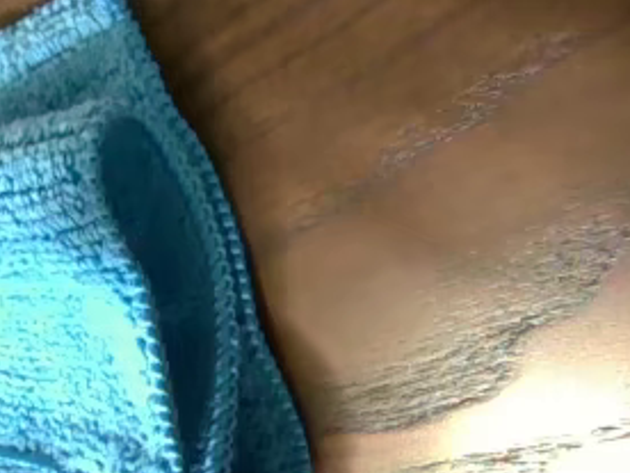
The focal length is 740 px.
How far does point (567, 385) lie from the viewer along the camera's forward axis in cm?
11.3

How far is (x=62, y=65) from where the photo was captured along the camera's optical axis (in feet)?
0.45

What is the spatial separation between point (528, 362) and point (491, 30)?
50mm

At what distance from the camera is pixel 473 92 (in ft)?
0.35

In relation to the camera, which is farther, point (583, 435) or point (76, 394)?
point (76, 394)

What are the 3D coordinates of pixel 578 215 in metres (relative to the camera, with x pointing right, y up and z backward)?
(0.036, 0.003, -0.105)

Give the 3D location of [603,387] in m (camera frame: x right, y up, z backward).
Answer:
(0.041, -0.021, -0.110)

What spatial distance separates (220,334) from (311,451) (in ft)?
0.10

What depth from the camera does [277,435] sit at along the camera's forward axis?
0.14 metres

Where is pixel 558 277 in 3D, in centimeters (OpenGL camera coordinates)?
(3.5, -0.6, -10.9)

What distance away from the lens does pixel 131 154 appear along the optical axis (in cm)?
12.2

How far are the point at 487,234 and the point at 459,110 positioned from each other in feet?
0.06

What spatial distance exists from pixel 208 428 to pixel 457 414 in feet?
0.14

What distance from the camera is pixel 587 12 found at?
3.79 inches

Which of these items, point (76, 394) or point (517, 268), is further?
point (76, 394)

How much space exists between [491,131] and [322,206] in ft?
0.10

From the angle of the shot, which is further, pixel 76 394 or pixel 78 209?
pixel 76 394

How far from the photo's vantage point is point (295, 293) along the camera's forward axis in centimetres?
13.3

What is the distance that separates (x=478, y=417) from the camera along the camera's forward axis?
0.12 meters

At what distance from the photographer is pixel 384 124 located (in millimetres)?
115

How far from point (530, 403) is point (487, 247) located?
2.5 centimetres
